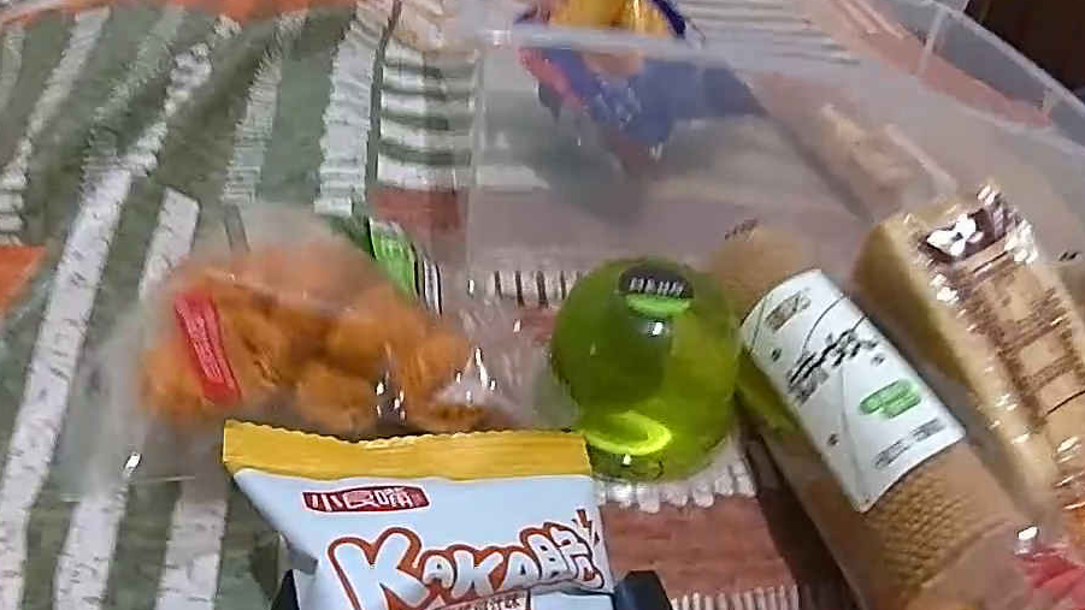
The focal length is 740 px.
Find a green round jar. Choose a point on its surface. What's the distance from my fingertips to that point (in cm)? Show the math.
Where the fingertips would meet: at (475, 596), depth ≈ 13.1 cm
Green round jar: at (644, 373), depth ≈ 15.3 cm
Forward = object depth − fingertip depth = 15.3 − 13.1 = 2.2 cm
Right of the fingertips ≈ 3.6 cm
Down from the fingertips ≈ -4.1 cm
Total distance = √(forward² + right² + down²) = √(2.2² + 3.6² + (-4.1)²) = 5.9 cm
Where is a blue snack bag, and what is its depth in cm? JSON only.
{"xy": [637, 82], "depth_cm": 15.7}
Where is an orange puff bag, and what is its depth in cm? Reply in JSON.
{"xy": [295, 349], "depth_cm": 14.7}
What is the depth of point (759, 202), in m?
0.188
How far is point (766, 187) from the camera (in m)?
0.184
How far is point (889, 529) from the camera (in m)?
0.121
